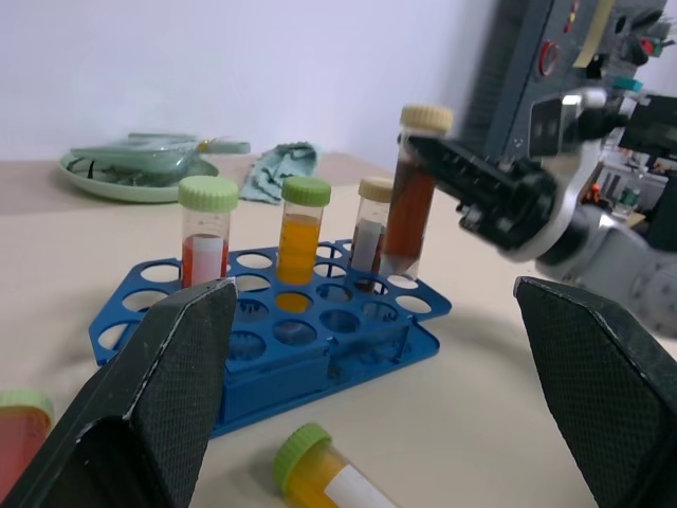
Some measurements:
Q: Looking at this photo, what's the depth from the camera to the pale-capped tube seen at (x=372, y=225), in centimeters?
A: 33.4 centimeters
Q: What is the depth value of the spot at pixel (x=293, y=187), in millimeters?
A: 278 millimeters
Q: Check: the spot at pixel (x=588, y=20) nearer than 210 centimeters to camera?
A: yes
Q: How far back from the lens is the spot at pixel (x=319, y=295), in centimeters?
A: 31.6 centimeters
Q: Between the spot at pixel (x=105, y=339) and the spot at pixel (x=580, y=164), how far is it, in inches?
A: 12.2 inches
